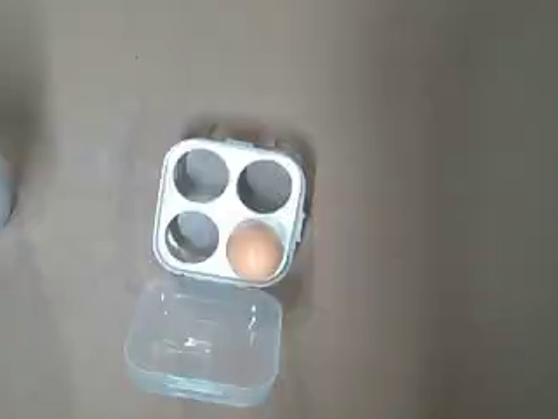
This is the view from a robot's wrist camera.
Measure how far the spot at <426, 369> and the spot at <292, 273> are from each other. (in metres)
0.138

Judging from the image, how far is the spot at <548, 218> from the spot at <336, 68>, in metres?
0.199

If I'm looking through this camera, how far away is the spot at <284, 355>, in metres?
0.553

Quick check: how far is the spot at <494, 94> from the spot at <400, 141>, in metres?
0.074

